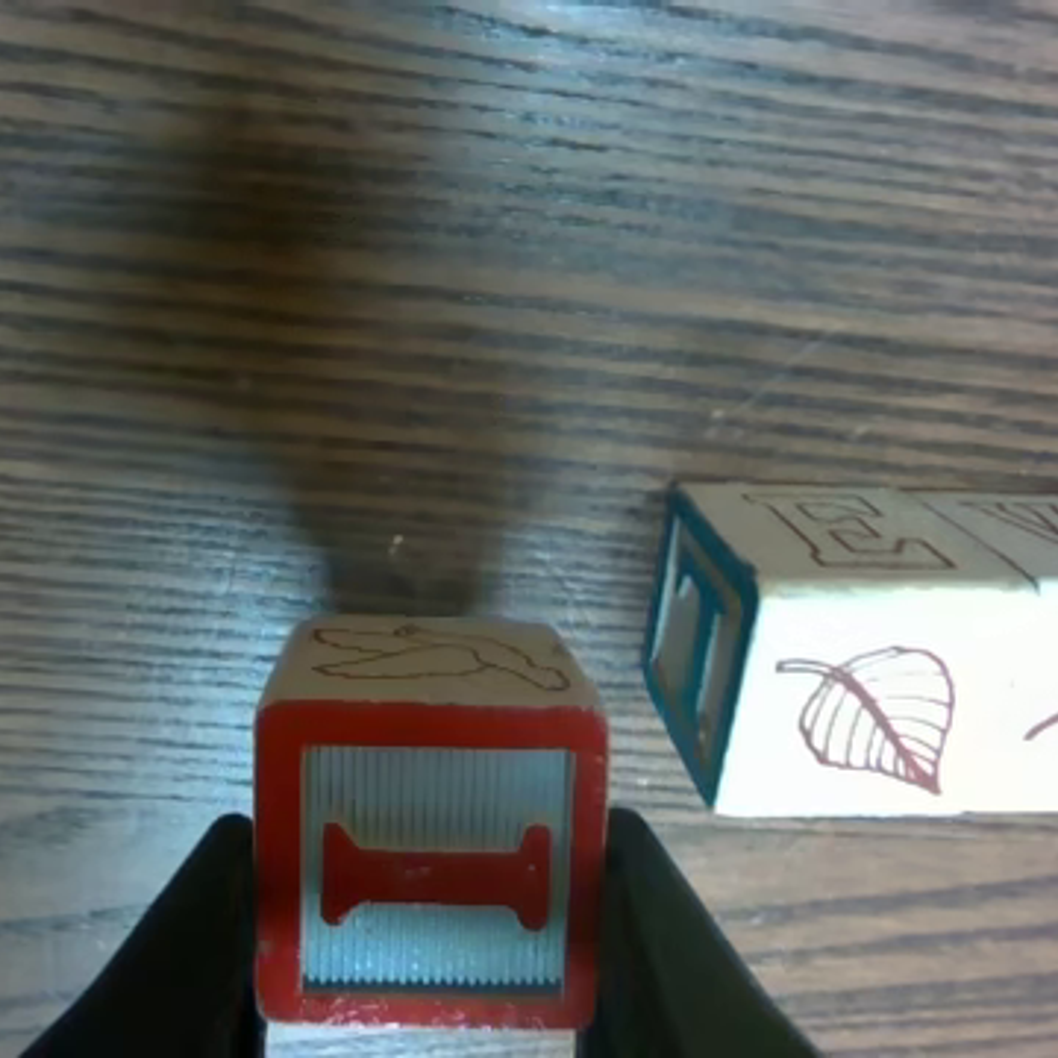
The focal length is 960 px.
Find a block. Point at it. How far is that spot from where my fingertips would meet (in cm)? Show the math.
Where the fingertips would meet: at (400, 869), depth ≈ 9.5 cm
Block: at (427, 721), depth ≈ 8.2 cm
Ahead = object depth − fingertip depth = 8.2 − 9.5 = -1.3 cm
Right of the fingertips ≈ 0.2 cm
Down from the fingertips ≈ -1.7 cm
Straight-line distance = √(ahead² + right² + down²) = √((-1.3)² + 0.2² + (-1.7)²) = 2.1 cm
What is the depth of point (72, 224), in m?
0.106
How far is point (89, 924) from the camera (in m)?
0.147
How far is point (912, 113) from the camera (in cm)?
10.5
